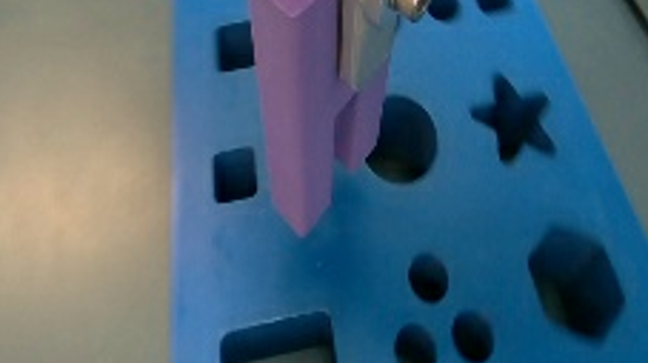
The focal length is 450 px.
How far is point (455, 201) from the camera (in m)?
0.22
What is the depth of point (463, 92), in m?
0.25
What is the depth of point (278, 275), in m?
0.21
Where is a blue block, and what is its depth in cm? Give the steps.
Location: (486, 292)
Edge pixels: (176, 259), (618, 182)
Apparent span = sqrt((618 - 176)^2 + (259 - 182)^2) = 449 px
Actual span: about 22.3 cm
Depth = focal length * actual span / apparent span = 450 * 22.3 / 449 = 22.3 cm
